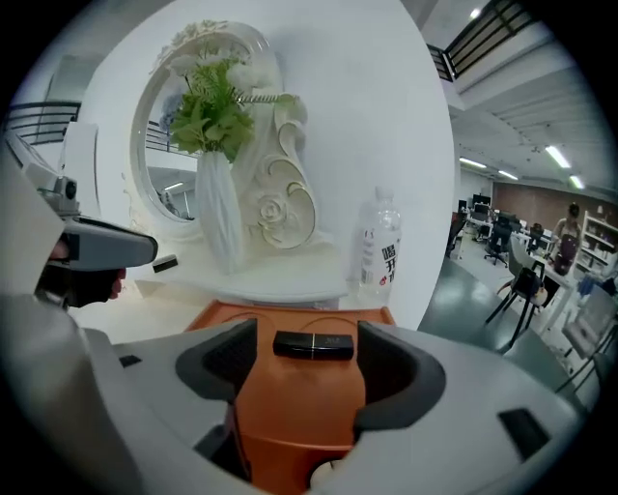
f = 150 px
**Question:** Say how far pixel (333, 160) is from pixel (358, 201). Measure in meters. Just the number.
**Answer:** 0.100

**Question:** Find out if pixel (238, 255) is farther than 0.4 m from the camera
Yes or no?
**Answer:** no

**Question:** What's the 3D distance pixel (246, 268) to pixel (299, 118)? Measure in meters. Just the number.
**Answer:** 0.316

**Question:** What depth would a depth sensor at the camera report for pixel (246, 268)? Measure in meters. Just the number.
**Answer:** 0.270

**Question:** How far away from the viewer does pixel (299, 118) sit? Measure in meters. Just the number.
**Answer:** 0.232

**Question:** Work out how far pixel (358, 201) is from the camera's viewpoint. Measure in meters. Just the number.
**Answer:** 0.295

